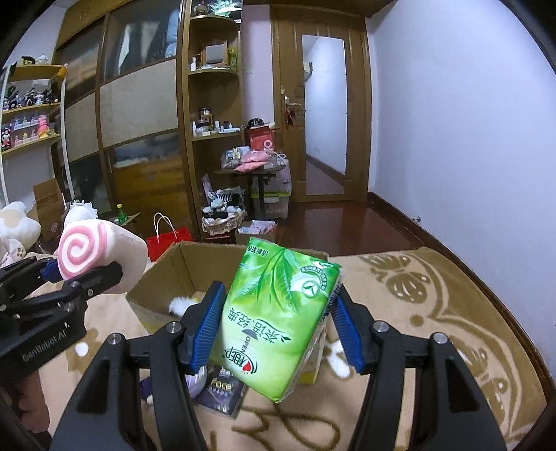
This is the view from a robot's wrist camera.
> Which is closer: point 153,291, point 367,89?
Point 153,291 is in front.
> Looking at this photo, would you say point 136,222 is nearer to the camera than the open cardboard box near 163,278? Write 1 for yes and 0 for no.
0
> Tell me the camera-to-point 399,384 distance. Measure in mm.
Point 399,384 sits about 44 mm away.
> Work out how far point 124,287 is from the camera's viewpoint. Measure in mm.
It's about 135 mm away.
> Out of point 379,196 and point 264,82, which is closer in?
I'd say point 264,82.
